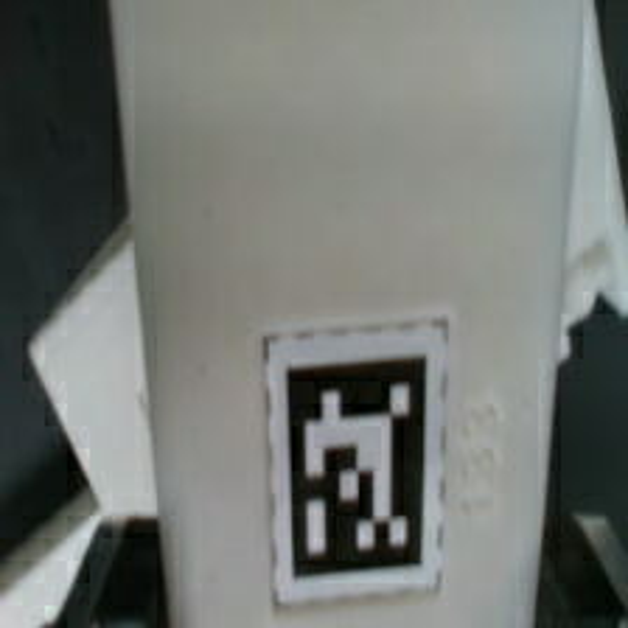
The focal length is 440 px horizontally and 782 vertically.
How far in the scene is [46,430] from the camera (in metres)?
0.248

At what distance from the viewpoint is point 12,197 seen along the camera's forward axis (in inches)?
8.84

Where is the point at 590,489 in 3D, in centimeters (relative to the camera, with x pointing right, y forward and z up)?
(16.0, 26.2, -6.0)

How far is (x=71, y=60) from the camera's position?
0.696 ft

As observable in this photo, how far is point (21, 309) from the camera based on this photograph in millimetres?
236

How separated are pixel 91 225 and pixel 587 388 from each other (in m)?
0.271

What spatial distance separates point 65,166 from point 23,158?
2.1 centimetres

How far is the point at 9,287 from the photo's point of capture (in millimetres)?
234

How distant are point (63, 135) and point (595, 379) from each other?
29.0 centimetres

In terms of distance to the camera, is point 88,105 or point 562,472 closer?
point 88,105

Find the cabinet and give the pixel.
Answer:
[85,351]

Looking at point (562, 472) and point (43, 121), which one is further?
point (562, 472)

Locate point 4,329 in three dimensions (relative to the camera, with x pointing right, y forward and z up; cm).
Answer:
(-16.9, 23.8, -0.6)

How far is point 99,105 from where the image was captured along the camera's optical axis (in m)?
0.216

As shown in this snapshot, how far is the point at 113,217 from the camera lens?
22.5 cm

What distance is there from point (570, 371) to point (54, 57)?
11.05 inches

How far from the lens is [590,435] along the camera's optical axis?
25.4 centimetres
